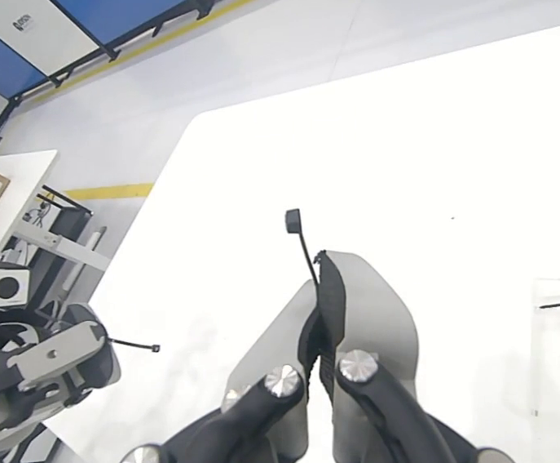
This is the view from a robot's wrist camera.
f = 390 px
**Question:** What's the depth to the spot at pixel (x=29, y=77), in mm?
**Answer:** 4521 millimetres

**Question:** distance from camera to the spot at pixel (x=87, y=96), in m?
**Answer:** 3.736 metres

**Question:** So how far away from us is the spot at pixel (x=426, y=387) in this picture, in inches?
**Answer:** 10.2 inches

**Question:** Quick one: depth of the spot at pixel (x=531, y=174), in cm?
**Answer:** 30.1 centimetres

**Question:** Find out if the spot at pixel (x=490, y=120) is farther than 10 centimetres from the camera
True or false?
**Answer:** true

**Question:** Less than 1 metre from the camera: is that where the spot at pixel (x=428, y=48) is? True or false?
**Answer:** false

